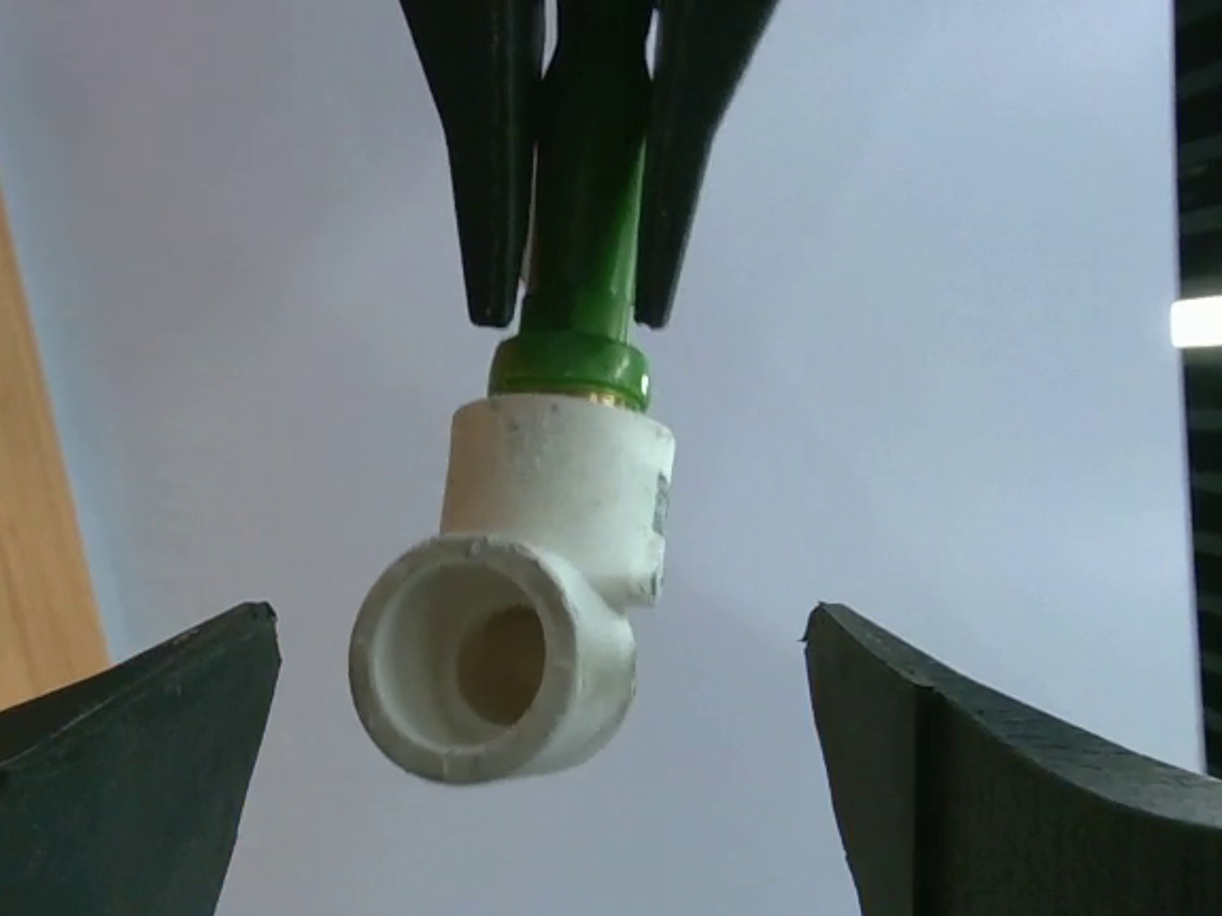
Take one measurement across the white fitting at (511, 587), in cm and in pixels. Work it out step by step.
Actual size ≈ 5.7 cm
Edges: (462, 783), (559, 396)
Size in pixels = √((559 − 462)² + (783 − 396)²) = 399 px
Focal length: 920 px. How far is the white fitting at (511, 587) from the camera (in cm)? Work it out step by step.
Depth = focal length × actual size / size in pixels = 920 × 5.7 / 399 = 13.1 cm
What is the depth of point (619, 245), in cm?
14.1
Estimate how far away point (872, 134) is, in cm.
73.7
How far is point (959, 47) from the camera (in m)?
0.738
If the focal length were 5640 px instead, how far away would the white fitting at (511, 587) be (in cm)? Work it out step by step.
Depth = focal length × actual size / size in pixels = 5640 × 5.7 / 399 = 80.6 cm
